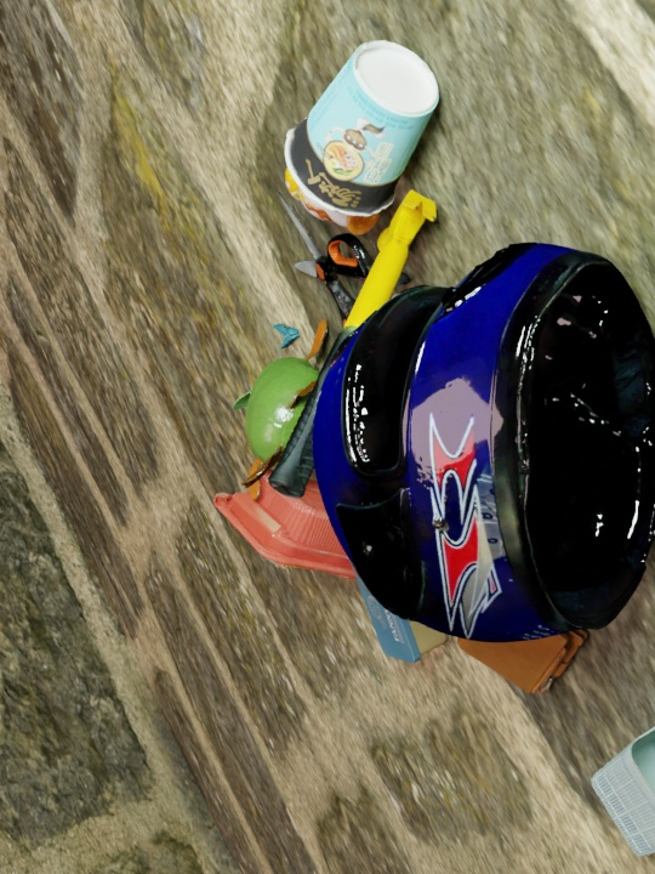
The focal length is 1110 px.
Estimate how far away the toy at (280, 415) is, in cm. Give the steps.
Endpoints: (325, 321), (245, 487)
Real span ≈ 21.1 cm
Apparent span = √((325 − 245)² + (487 − 321)²) = 184 px
Distance = focal length × real span ÷ apparent span = 1110 × 21.1 ÷ 184 = 127.3 cm
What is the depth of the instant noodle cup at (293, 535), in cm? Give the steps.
Endpoints: (214, 497), (353, 578)
Real span ≈ 19.5 cm
Apparent span = √((353 − 214)² + (578 − 497)²) = 161 px
Distance = focal length × real span ÷ apparent span = 1110 × 19.5 ÷ 161 = 134.4 cm
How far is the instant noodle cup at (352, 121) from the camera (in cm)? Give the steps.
Endpoints: (422, 59), (307, 204)
Real span ≈ 15.8 cm
Apparent span = √((422 − 307)² + (204 − 59)²) = 185 px
Distance = focal length × real span ÷ apparent span = 1110 × 15.8 ÷ 185 = 94.8 cm
